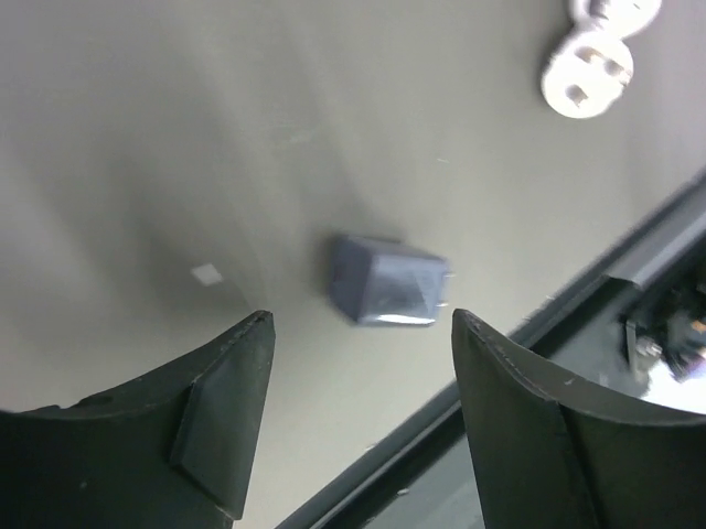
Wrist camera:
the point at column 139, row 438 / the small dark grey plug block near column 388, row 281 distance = 3.9 inches
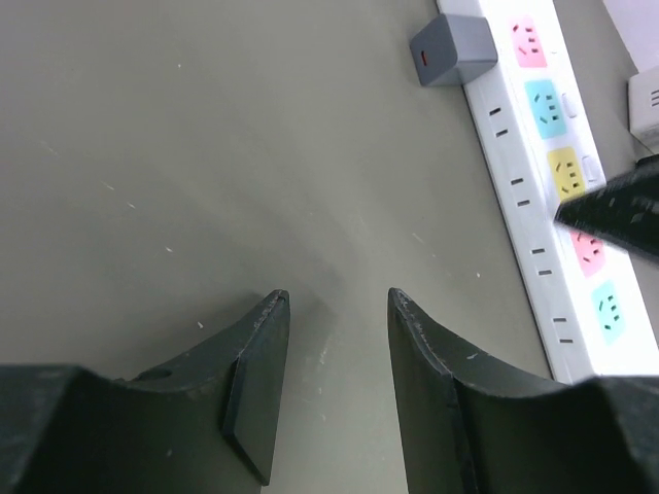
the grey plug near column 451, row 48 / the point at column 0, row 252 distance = 8.0 inches
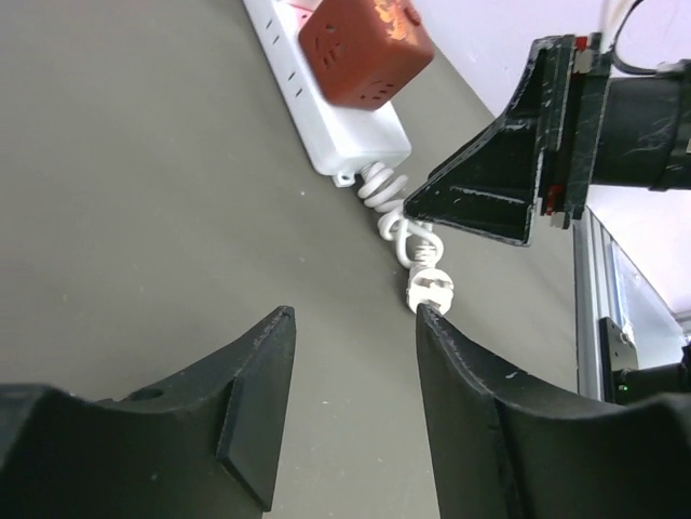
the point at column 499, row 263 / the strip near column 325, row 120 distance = 8.8 inches
